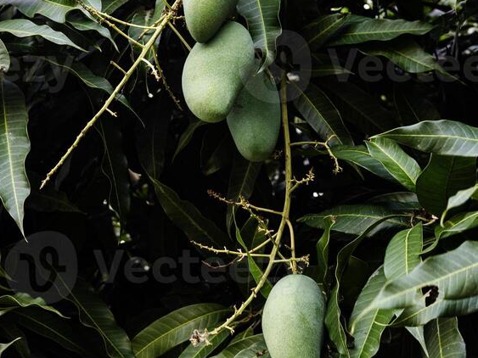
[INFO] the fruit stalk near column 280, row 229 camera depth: 1.224 metres
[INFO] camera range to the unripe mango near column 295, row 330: 1.127 metres
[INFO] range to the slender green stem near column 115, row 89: 1.188 metres
